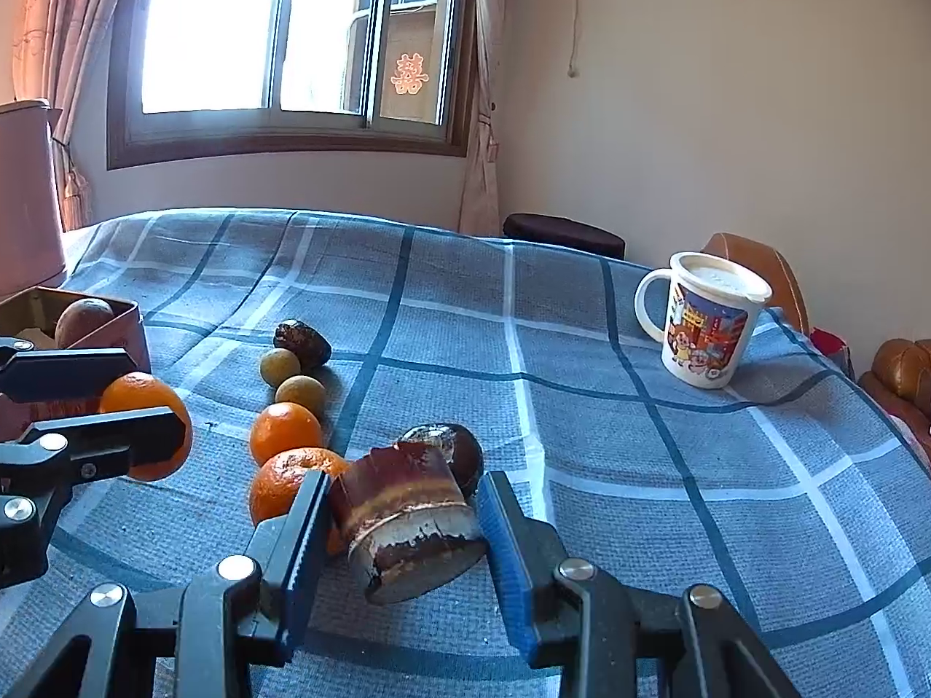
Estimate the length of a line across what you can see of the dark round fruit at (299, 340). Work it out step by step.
Real size: about 4.0 cm
Edges: (278, 324), (326, 362)
Apparent size = sqrt((326 - 278)^2 + (362 - 324)^2) = 61 px
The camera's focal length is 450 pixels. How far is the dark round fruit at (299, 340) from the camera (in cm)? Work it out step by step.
Distance = focal length * real size / apparent size = 450 * 4.0 / 61 = 29.5 cm
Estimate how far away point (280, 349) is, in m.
0.273
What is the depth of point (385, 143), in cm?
176.8
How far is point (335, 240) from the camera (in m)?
0.442
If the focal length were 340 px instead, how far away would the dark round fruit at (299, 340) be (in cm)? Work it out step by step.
Distance = focal length * real size / apparent size = 340 * 4.0 / 61 = 22.3 cm
